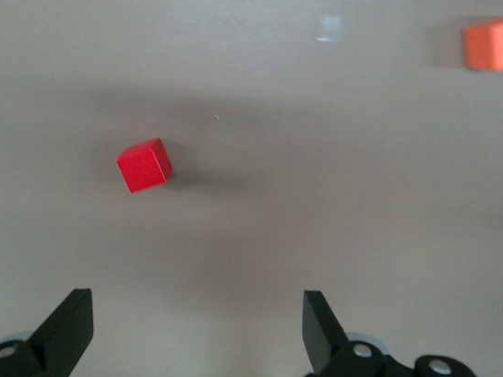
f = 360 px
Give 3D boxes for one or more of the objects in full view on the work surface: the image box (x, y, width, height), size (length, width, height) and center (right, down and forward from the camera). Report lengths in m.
1. red cube: [116, 138, 57, 56]; [0.055, 0.053, 0.050]; [-0.132, -0.035, 0.447] m

